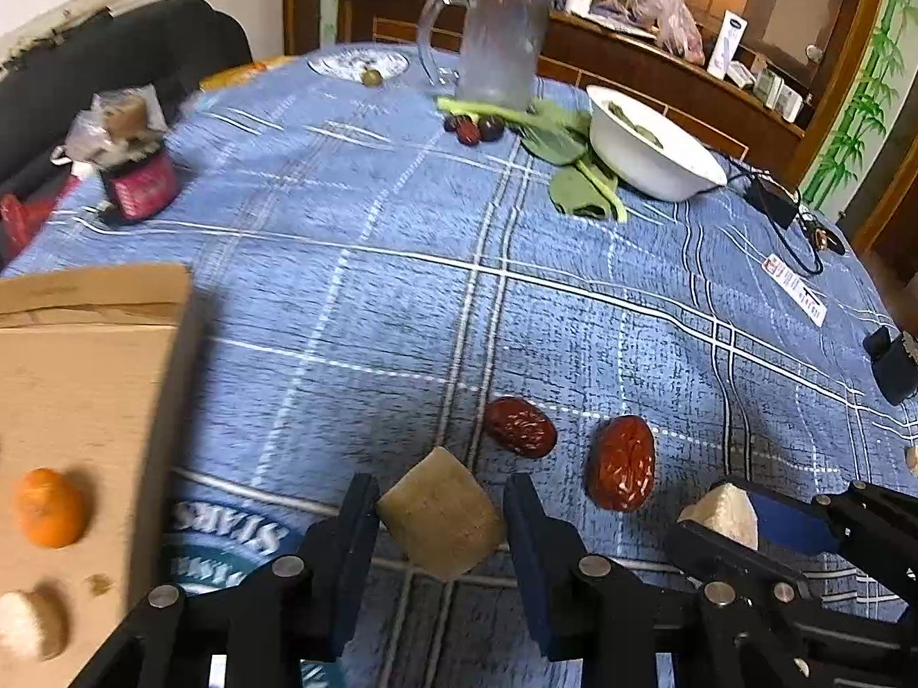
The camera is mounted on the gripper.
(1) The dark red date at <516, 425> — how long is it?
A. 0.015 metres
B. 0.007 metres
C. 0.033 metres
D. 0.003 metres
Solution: C
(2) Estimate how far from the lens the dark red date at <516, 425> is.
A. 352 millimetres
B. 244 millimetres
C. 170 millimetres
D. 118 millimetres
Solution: C
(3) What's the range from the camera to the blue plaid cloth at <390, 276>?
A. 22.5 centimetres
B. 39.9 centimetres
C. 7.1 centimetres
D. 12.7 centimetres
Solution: A
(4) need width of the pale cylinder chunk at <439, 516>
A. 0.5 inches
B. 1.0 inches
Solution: B
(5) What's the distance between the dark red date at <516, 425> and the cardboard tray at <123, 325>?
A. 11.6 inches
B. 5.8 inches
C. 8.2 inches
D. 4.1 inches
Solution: C
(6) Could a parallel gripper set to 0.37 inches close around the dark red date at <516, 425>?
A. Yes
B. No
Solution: B
